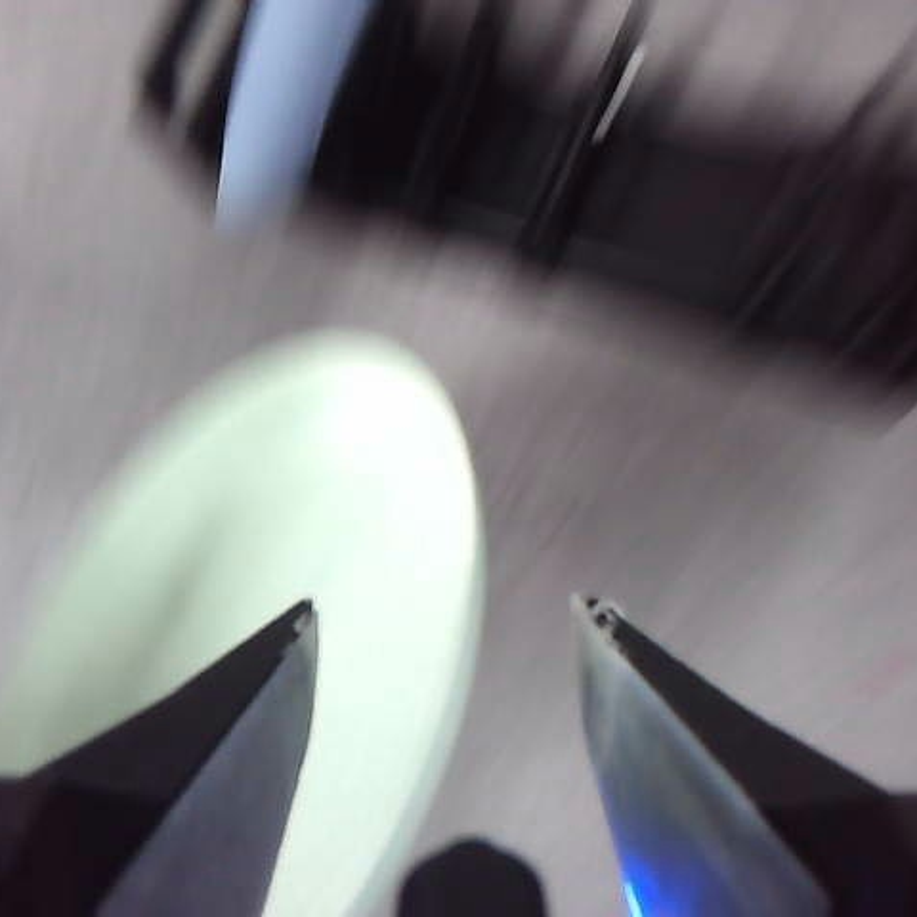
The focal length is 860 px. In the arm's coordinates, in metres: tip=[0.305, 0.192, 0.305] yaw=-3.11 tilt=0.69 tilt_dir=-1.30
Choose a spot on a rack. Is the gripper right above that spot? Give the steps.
Rack: at (751, 213)
Spot straight below the gripper: (571, 685)
Gap right in the picture ≈ 0.097 m
Gap up in the picture ≈ 0.228 m
Picture right, in the arm's axes = (cos(yaw), sin(yaw)) = (cos(-3.11), sin(-3.11)) = (-1.000, -0.032)
Picture up, in the arm's axes = (-sin(yaw), cos(yaw)) = (0.032, -1.000)
Move = gap right * picture right + gap up * picture up = 0.097 * (-1.000, -0.032) + 0.228 * (0.032, -1.000) = (-0.090, -0.231) m
Goal = tip + move = (0.305, 0.192) + (-0.090, -0.231) = (0.215, -0.039) m
Distance to move = sqrt((-0.090)^2 + (-0.231)^2) = 0.248 m
Lined up (within 0.02 m)? 0.248 >= 0.02, so no
